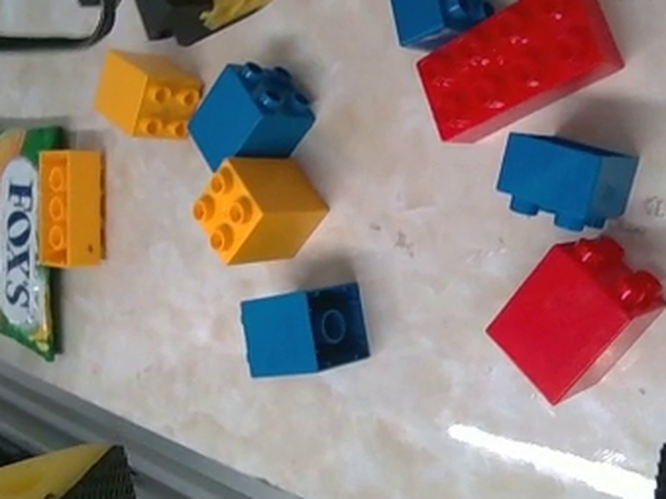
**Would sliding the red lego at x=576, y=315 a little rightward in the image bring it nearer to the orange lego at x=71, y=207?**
no

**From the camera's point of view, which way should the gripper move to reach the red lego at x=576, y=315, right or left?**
right

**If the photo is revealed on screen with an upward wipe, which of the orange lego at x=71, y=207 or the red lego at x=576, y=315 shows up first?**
the red lego

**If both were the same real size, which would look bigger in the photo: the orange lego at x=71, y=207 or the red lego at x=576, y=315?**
the red lego

